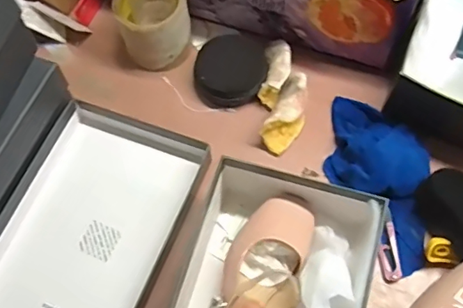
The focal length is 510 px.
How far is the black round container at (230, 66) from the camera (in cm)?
65.7
